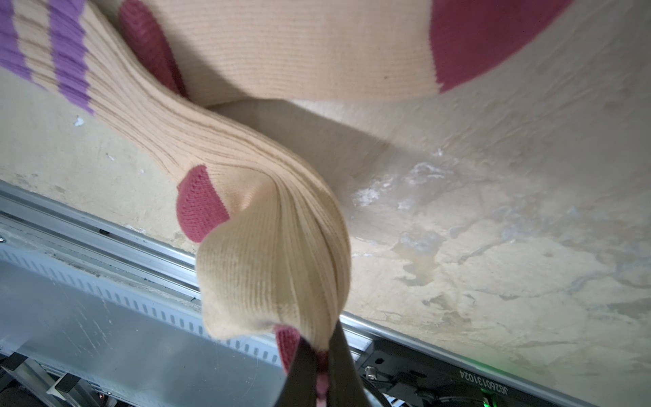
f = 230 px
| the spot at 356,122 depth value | 0.11 metres |
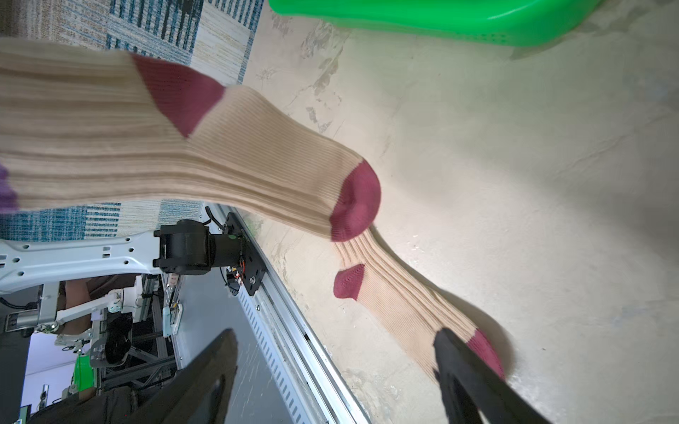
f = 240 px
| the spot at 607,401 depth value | 0.15 metres |
